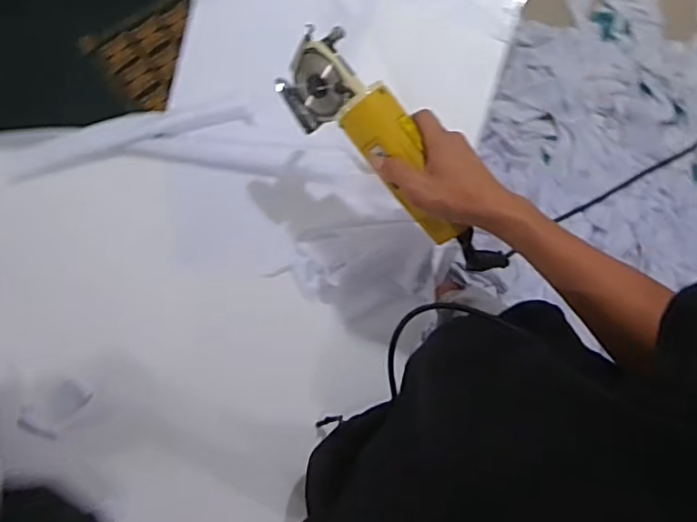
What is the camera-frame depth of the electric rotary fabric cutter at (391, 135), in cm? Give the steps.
Opposite edges: (305, 24), (496, 268)
Real span across the view ≈ 31.5 cm
Span in pixels = √((496 − 305)² + (268 − 24)²) = 310 px
Focal length ≈ 580 px
Depth = focal length × real span / span in pixels = 580 × 31.5 / 310 = 58.9 cm
